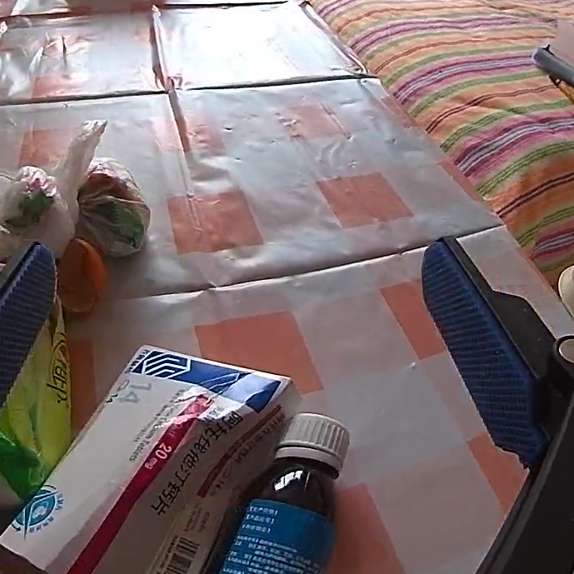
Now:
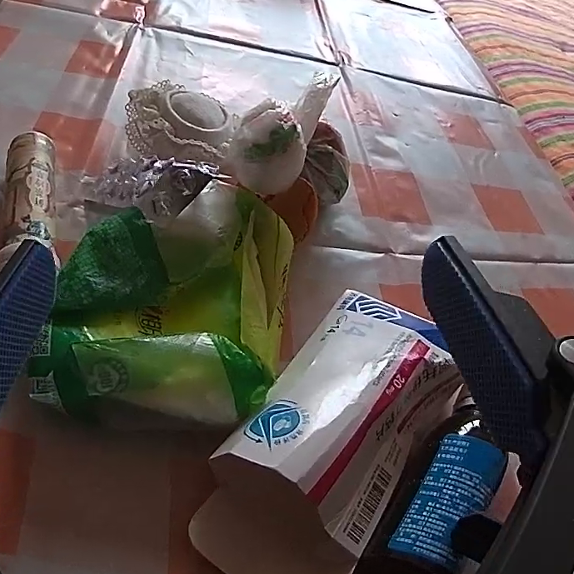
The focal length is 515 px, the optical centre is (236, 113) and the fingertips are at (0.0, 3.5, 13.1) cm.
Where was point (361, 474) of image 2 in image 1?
[151, 548]
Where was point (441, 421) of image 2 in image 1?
[256, 482]
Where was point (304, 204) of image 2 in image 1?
[81, 266]
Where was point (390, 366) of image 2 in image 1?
[152, 435]
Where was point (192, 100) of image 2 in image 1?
out of view
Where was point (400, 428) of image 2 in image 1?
[203, 491]
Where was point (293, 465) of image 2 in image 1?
[40, 554]
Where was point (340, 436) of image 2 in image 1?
[88, 521]
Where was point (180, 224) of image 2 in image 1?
out of view
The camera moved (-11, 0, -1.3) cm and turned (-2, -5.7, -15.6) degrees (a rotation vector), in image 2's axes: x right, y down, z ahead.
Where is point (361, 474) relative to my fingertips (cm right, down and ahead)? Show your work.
In image 1: (151, 548)
Lens distortion: too large to triangulate
Estimated depth ≈ 15.2 cm
Right of the camera ≈ 4.6 cm
Down from the camera ≈ 13.4 cm
Offset = (right, down, depth) - fingertips = (4.6, 13.4, 15.2) - (0.0, 3.5, 13.1) = (4.6, 9.9, 2.1) cm
Between the fingers? no
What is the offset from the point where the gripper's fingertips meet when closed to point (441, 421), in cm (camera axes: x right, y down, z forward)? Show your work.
In image 1: (256, 482)
Lens distortion: too large to triangulate
Estimated depth ≈ 19.1 cm
Right of the camera ≈ 9.4 cm
Down from the camera ≈ 14.1 cm
Offset = (right, down, depth) - fingertips = (9.4, 14.1, 19.1) - (0.0, 3.5, 13.1) = (9.4, 10.6, 6.0) cm
Between the fingers? no
